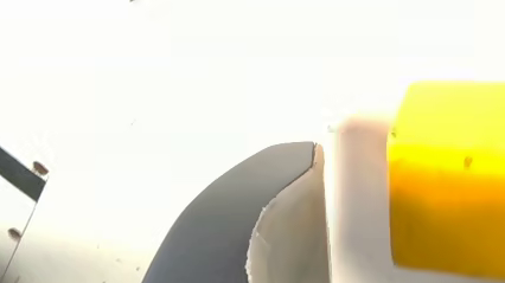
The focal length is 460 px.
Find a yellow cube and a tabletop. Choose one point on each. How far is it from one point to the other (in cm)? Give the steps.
Yellow cube: pixel (480, 182), depth ≈ 10.2 cm
Tabletop: pixel (240, 59), depth ≈ 15.2 cm
Gap in the image plane ≈ 7.4 cm
Depth gap = 15.2 − 10.2 = 5.0 cm
Straight-line distance = √(gap in the image plane² + depth gap²) = √(7.4² + 5.0²) = 8.9 cm
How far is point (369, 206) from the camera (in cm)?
16.8
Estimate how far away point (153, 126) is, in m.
0.18
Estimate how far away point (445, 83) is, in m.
0.13
